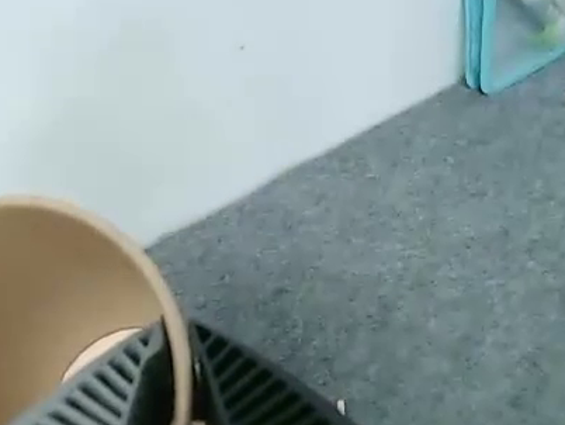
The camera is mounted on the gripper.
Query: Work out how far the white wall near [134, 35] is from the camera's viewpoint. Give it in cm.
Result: roughly 41.9 centimetres
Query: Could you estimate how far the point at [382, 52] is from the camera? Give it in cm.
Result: roughly 53.8 centimetres
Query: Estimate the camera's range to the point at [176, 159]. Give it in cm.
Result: roughly 49.5 centimetres
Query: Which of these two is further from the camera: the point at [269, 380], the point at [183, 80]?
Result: the point at [183, 80]
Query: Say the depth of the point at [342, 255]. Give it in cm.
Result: roughly 44.6 centimetres
